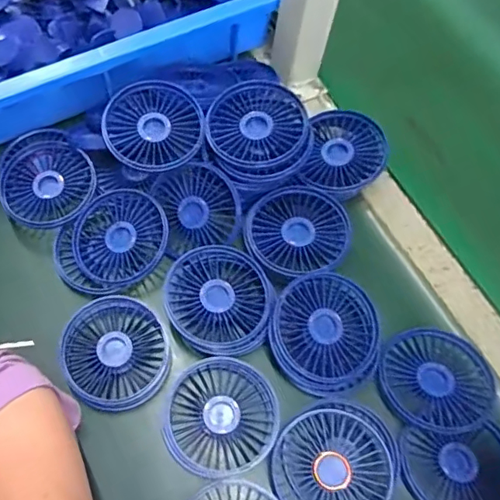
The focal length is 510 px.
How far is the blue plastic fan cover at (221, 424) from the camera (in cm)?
41.0
